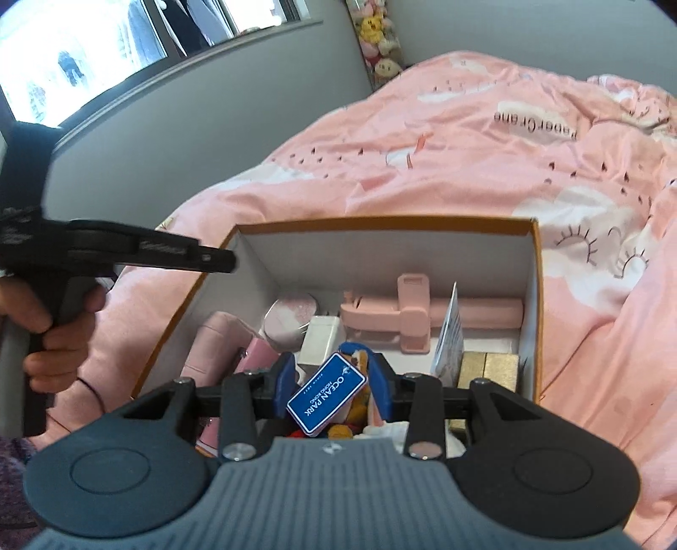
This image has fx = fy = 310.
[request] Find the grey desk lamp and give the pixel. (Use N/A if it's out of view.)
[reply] N/A
[request] Between pixel (398, 143) and the blue tag, which is nearer the lens? Reply in plain English. (Use N/A if it's out of view.)
[reply] The blue tag is the nearer one.
[request] Camera-to-white charger block range? Reply in plain English. (Use N/A if it's out of view.)
[reply] The white charger block sits about 29.3 cm away.
